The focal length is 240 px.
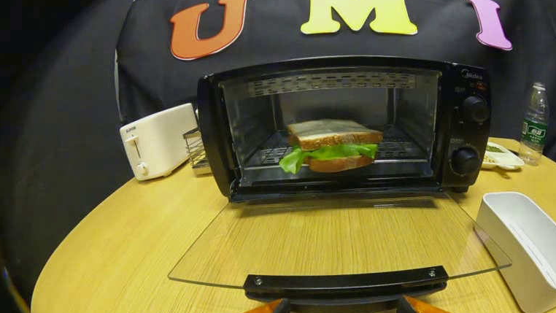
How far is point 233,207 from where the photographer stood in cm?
31.6

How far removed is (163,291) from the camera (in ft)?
0.588

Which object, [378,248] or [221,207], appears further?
[221,207]

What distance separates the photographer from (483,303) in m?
0.087

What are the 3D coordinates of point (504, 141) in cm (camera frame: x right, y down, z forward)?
(59.3, -9.3, 41.2)

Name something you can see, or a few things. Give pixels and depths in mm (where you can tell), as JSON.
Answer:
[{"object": "electric oven", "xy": [349, 128], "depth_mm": 270}, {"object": "white tray", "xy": [535, 250], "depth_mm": 93}, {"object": "white toaster", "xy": [157, 139], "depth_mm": 470}, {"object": "water bottle", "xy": [533, 123]}, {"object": "wooden table", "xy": [115, 257]}]

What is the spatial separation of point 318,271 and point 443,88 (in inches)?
9.51

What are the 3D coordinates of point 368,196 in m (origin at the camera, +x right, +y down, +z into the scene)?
(0.108, 0.054, 0.261)

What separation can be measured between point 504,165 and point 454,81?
9.59 inches

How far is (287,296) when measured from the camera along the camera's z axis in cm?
12.7

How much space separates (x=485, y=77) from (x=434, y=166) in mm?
139

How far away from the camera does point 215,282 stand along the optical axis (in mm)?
184

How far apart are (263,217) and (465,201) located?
10.25 inches

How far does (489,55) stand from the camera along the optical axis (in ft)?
1.473

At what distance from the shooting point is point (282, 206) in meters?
0.293

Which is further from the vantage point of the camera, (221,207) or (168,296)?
(221,207)

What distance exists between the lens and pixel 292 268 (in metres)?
0.186

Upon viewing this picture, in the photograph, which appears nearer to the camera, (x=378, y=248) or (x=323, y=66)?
(x=378, y=248)
